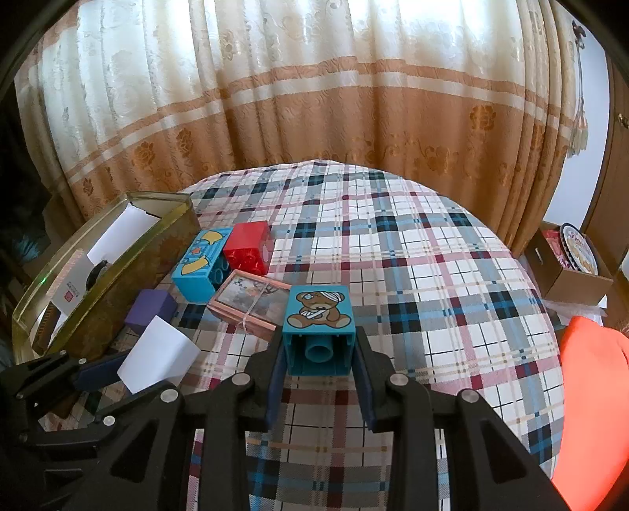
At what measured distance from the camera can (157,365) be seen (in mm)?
110

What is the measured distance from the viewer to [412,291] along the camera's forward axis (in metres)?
0.17

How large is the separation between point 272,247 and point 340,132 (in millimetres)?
362

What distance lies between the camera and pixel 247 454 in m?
0.10

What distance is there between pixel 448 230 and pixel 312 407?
194mm

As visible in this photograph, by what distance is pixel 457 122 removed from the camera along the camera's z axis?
17.17 inches

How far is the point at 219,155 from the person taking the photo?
543mm

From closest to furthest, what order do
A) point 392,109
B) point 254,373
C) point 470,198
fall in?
point 254,373, point 392,109, point 470,198

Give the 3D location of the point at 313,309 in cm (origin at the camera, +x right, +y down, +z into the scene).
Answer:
(-0.2, 1.8, 11.2)

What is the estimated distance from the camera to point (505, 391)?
0.10 meters

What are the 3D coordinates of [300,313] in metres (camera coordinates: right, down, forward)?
(-0.007, 0.020, 0.110)

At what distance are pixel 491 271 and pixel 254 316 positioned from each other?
189mm

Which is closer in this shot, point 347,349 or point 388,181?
point 347,349

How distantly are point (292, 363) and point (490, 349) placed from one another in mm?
125

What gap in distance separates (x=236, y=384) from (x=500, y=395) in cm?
14.3

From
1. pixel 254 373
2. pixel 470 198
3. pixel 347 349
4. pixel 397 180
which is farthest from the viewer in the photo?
pixel 470 198

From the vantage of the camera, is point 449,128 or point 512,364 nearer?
point 512,364

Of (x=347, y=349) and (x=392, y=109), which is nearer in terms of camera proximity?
(x=347, y=349)

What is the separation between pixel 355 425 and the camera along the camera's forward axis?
111mm

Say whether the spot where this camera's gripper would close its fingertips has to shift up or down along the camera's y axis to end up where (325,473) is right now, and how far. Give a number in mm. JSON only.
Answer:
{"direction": "down", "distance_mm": 69}

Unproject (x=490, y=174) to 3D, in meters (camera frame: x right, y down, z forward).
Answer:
(0.467, -0.259, 0.492)

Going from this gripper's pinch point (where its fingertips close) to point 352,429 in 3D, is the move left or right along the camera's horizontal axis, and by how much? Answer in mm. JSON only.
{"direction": "right", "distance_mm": 18}

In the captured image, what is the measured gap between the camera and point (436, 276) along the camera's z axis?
0.17 meters

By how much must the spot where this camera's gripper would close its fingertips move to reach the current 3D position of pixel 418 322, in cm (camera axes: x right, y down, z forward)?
(6.7, -0.1, 2.1)

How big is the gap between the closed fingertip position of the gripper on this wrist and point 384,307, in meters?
0.06

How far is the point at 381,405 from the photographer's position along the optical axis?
0.07m

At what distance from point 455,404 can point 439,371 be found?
66 mm
